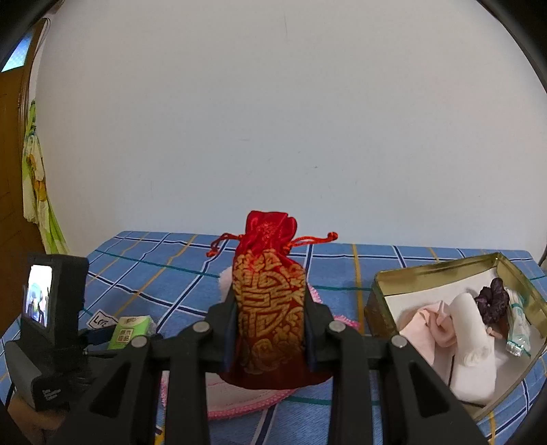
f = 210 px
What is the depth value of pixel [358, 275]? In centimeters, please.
Roughly 28.2 centimeters from the viewpoint.
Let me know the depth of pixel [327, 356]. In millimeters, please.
Looks like 64 millimeters.
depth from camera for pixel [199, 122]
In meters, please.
It's 0.294 meters away.
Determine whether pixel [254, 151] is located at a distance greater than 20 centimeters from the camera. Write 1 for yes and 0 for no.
1
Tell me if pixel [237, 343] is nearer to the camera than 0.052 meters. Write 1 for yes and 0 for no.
0
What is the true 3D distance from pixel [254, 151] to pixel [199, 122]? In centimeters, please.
11.0 centimeters
